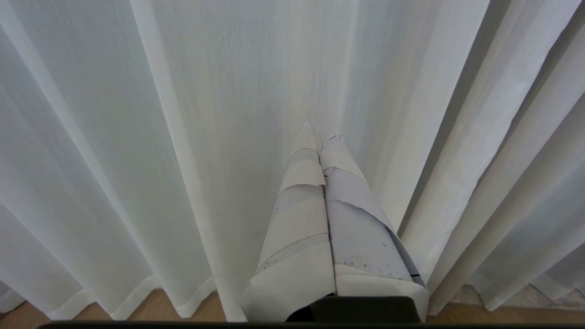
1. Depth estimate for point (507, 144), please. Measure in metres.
Approx. 0.432 m
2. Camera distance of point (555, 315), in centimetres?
Approx. 86.1 cm
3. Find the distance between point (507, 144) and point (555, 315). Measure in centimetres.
Approx. 77.8 cm
